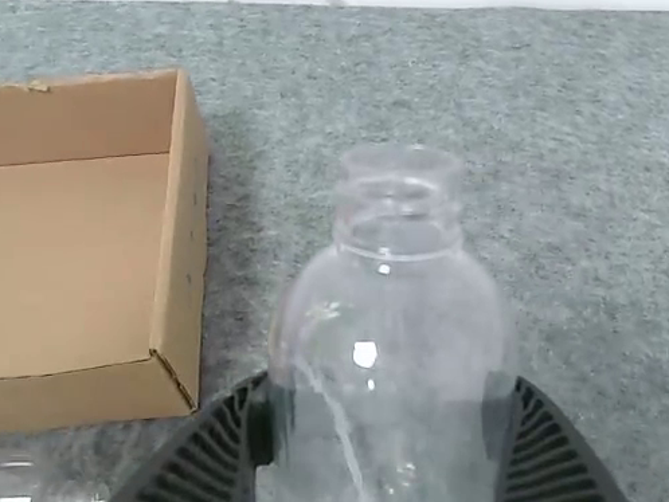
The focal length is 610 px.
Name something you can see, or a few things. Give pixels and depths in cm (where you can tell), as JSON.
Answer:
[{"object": "clear bottle", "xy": [390, 334]}, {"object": "box", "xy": [55, 257], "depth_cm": 28.7}]

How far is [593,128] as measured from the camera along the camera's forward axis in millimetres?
302

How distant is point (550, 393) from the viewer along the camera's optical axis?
0.772 ft

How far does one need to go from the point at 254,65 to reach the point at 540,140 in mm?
162

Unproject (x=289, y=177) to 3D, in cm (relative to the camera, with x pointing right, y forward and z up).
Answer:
(-2.2, 30.2, 3.6)

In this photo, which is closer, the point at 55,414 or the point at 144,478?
the point at 144,478

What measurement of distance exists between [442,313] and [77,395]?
160 millimetres

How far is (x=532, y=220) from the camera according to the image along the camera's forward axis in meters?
0.28

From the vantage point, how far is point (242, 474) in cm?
10.2

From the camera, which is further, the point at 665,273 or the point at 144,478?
the point at 665,273

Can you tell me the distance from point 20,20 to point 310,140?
215mm

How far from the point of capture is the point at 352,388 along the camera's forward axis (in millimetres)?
111

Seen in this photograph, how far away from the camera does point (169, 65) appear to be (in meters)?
0.35

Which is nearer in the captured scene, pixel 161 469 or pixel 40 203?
pixel 161 469

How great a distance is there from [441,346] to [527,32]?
0.28 meters

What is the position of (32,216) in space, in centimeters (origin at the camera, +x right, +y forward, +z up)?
(-14.5, 30.0, 1.6)

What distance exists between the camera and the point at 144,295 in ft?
0.89

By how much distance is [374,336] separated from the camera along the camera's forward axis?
4.39 inches
